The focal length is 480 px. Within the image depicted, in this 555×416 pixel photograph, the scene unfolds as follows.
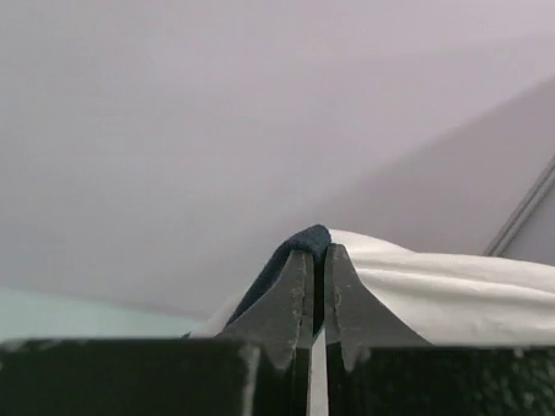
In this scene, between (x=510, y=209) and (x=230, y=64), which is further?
(x=510, y=209)

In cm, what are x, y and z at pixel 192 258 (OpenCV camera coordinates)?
(-15.1, 9.0, 88.3)

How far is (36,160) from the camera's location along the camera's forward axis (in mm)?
725

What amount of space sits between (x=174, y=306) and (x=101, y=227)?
0.21 m

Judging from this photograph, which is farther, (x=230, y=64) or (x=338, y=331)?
(x=230, y=64)

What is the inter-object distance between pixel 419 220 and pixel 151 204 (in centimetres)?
53.2

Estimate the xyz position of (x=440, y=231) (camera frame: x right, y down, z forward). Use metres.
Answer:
(0.356, 0.051, 1.020)

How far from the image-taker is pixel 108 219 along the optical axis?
0.80 metres

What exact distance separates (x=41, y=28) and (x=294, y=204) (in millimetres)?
465

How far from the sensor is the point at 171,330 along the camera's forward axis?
942 mm

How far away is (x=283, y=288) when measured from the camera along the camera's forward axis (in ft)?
0.35

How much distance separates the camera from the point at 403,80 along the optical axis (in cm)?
79.3

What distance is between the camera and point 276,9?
0.68 meters

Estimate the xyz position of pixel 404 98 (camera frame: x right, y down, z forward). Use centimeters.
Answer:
(22.1, -19.0, 81.3)

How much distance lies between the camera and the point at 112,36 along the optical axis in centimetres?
66.0

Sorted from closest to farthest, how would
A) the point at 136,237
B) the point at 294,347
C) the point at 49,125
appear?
the point at 294,347, the point at 49,125, the point at 136,237

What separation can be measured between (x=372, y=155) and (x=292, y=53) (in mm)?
246

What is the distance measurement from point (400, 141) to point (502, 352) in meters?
0.86

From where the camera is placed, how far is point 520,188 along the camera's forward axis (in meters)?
1.02

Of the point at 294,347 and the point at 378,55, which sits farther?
the point at 378,55

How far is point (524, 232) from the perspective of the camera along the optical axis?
3.478 feet

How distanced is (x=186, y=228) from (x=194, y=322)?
218 mm

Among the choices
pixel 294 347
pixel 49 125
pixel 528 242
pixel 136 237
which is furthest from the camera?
pixel 528 242
